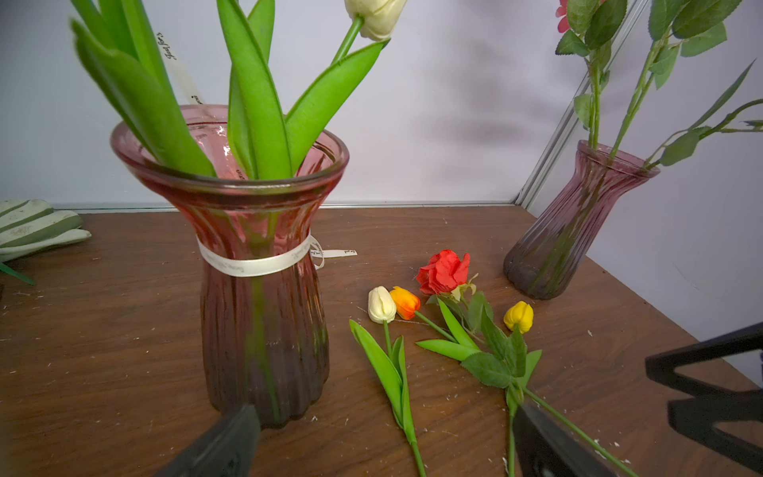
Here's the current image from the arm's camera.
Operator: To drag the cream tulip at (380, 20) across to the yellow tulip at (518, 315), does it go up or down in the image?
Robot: down
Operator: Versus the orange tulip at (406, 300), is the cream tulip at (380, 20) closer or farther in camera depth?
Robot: closer
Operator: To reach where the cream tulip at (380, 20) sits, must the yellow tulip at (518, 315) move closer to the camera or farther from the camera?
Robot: closer
